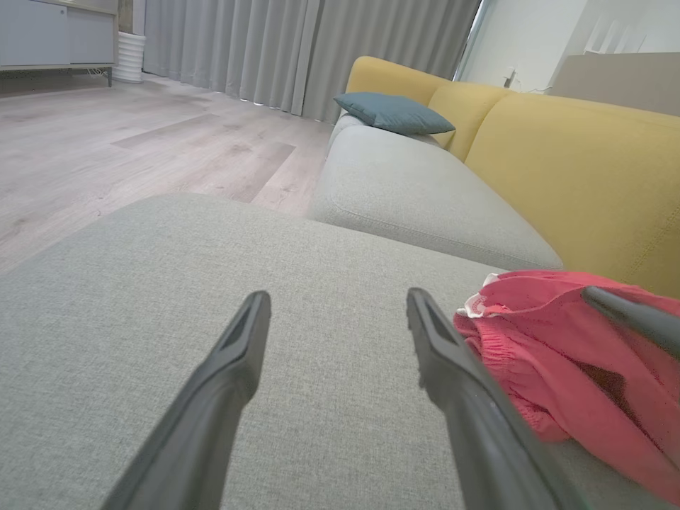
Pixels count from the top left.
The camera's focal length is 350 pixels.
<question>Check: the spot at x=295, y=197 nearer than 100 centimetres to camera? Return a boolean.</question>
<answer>false</answer>
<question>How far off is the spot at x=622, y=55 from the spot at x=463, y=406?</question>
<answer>175 centimetres</answer>
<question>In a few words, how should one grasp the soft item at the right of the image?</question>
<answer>Pinch a raised fold gently.</answer>
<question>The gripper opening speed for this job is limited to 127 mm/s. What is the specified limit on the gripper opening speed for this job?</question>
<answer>The gripper opening speed is limited to 127 mm/s.</answer>
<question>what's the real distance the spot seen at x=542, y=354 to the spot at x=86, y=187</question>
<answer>141 centimetres</answer>
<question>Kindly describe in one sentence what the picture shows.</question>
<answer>The picture shows gripper jaws over a grey sofa seat with a yellow backrest, a crumpled red fabric item at the right, a blue-grey pillow further along, and a wooden-looking floor with grey curtains behind.</answer>
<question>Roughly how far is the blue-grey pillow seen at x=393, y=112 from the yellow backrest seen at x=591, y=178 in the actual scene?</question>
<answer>107 centimetres</answer>
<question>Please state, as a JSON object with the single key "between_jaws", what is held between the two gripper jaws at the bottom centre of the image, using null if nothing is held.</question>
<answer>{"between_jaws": null}</answer>
